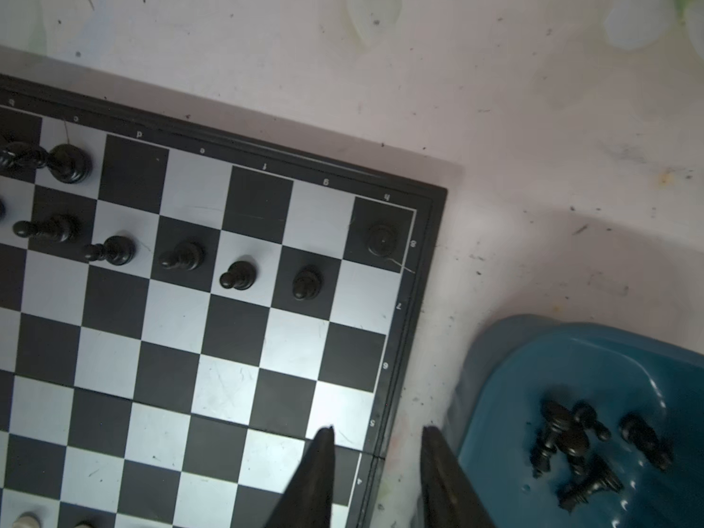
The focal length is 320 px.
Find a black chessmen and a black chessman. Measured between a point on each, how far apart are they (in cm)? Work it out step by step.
Black chessmen: at (185, 257), depth ≈ 17.5 cm
Black chessman: at (59, 228), depth ≈ 17.7 cm
Gap in the image plane ≈ 7.3 cm
Depth gap = 17.7 - 17.5 = 0.2 cm
Straight-line distance = sqrt(gap in the image plane^2 + depth gap^2) = sqrt(7.3^2 + 0.2^2) = 7.3 cm
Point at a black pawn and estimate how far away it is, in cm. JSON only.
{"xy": [116, 251], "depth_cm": 17.6}
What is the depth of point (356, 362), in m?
0.19
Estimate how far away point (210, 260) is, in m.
0.19
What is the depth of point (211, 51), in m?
0.19
